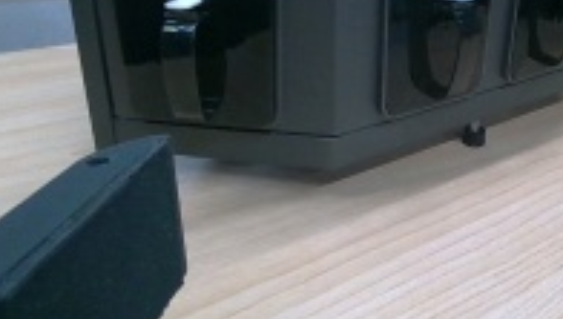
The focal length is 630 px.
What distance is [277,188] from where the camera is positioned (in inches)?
16.87

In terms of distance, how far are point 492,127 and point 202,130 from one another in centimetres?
25.0

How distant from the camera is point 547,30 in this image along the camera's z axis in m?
0.448

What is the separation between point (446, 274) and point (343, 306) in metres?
0.064

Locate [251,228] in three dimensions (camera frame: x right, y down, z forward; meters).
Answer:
(-0.016, 0.041, 0.389)

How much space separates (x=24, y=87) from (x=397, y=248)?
1.197 ft

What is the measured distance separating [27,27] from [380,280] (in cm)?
155.4

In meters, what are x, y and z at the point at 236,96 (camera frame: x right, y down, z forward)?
(-0.025, -0.038, 0.388)

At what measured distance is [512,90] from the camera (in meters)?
0.474

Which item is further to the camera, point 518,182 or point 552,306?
point 518,182

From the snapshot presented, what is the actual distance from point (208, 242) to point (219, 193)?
5.2 cm

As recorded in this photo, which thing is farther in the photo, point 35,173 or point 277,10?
point 35,173

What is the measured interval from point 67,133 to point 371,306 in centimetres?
28.1

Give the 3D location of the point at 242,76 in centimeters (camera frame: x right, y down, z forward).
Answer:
(-2.1, -5.0, 38.0)

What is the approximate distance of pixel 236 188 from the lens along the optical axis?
429mm

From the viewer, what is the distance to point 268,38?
36.4cm

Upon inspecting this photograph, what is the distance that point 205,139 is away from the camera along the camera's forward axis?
419 millimetres

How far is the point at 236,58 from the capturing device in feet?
1.227

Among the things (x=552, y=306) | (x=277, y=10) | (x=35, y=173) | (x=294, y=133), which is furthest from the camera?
(x=35, y=173)

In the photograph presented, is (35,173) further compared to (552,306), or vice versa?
(35,173)

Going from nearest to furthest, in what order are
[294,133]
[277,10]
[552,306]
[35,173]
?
[552,306]
[277,10]
[294,133]
[35,173]

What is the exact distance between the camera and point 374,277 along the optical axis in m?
0.345

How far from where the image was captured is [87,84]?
0.418 metres
